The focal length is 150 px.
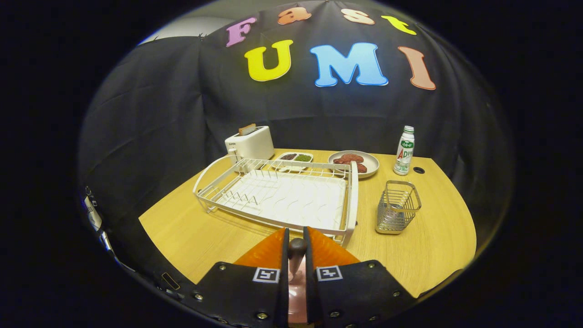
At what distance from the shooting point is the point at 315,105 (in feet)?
2.092

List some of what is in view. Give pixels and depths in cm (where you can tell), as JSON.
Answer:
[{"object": "spoon", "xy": [296, 251], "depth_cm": 9.7}, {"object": "small two-part dish", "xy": [294, 159]}, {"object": "white wire dish rack", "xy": [278, 195]}, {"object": "metal wire basket", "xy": [396, 207]}, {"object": "bottle", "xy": [404, 150], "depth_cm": 40.0}, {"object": "wooden table", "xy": [191, 232], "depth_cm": 29.5}]

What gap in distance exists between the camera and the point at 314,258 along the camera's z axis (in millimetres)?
84

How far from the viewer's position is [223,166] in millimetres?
706

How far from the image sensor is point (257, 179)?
0.519 meters

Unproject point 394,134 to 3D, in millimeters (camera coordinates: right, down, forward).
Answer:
(461, -189, 566)

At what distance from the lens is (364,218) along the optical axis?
0.307 metres

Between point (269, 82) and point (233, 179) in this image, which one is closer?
point (233, 179)

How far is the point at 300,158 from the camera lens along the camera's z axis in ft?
2.113

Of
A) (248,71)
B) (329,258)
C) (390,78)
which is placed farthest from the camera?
(248,71)

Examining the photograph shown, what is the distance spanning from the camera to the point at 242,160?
0.533 metres

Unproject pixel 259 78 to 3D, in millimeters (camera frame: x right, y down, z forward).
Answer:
(-191, -563, 636)

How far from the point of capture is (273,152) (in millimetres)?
723

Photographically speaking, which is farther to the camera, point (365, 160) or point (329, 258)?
point (365, 160)

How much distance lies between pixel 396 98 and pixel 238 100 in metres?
0.834

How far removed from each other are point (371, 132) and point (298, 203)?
0.508 meters

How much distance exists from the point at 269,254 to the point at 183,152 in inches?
38.52

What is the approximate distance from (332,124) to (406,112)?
376 mm
